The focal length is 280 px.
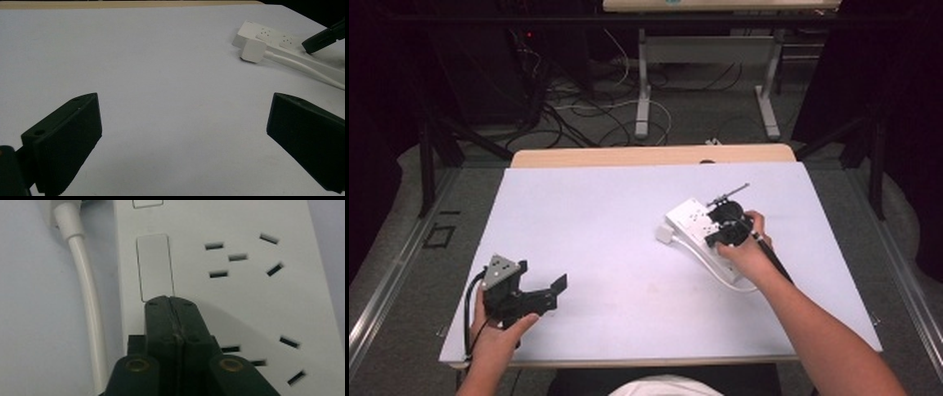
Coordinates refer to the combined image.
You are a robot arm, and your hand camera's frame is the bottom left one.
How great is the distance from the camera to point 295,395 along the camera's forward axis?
0.110 m

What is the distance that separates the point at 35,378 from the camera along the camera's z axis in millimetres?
135

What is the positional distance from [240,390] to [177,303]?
0.149 ft

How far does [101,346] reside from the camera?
12.2cm

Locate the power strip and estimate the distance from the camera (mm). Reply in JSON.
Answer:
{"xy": [231, 246], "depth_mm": 123}

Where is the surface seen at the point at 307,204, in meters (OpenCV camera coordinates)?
(0.058, -0.040, 0.129)

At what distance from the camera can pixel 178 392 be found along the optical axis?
78mm

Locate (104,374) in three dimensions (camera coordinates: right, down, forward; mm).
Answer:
(-28, 32, 114)

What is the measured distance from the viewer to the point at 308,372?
11.2 centimetres

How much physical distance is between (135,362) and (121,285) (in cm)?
5.6

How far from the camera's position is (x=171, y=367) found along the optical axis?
7.7 cm

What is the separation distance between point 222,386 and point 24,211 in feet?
0.497

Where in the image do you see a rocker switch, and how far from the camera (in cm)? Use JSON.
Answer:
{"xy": [155, 268], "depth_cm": 12.2}

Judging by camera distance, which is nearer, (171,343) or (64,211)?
(171,343)

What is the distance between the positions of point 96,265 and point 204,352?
0.094 m

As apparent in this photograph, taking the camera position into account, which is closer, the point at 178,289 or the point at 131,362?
the point at 131,362

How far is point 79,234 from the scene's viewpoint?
0.132 meters

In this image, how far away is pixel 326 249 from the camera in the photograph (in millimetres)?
150
